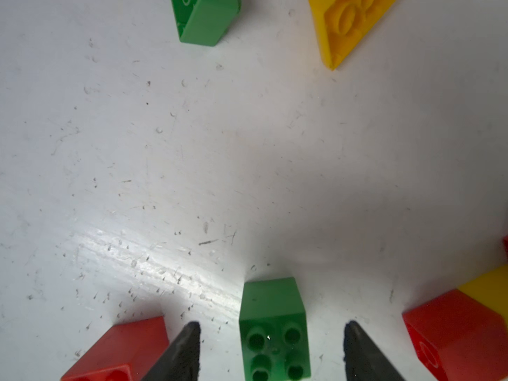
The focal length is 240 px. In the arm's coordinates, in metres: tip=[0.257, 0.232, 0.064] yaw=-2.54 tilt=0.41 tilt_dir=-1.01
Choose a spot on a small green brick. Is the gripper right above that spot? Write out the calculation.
Small green brick: pixel (272, 309)
Where the gripper would land: (273, 312)
Error right in the image ≈ -0.001 m
Error up in the image ≈ -0.001 m
Image right, in the arm's axes = (cos(yaw), sin(yaw)) = (cos(-2.54), sin(-2.54)) = (-0.824, -0.566)
Image up, in the arm's axes = (-sin(yaw), cos(yaw)) = (0.566, -0.824)
Move = error right * image right + error up * image up = -0.001 * (-0.824, -0.566) + (-0.001) * (0.566, -0.824) = (0.000, 0.001) m
Goal = tip + move = (0.257, 0.232) + (0.000, 0.001) = (0.257, 0.233) m
Distance to move = sqrt(0.000^2 + 0.001^2) = 0.001 m
Lined up (within 0.02 m)? 0.001 < 0.02, so yes
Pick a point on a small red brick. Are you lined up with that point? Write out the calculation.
Small red brick: pixel (119, 355)
Where the gripper would land: (273, 312)
Error right in the image ≈ -0.075 m
Error up in the image ≈ -0.023 m
Image right, in the arm's axes = (cos(yaw), sin(yaw)) = (cos(-2.54), sin(-2.54)) = (-0.824, -0.566)
Image up, in the arm's axes = (-sin(yaw), cos(yaw)) = (0.566, -0.824)
Move = error right * image right + error up * image up = -0.075 * (-0.824, -0.566) + (-0.023) * (0.566, -0.824) = (0.049, 0.061) m
Goal = tip + move = (0.257, 0.232) + (0.049, 0.061) = (0.306, 0.293) m
Distance to move = sqrt(0.049^2 + 0.061^2) = 0.078 m
Lined up (within 0.02 m)? 0.078 >= 0.02, so no
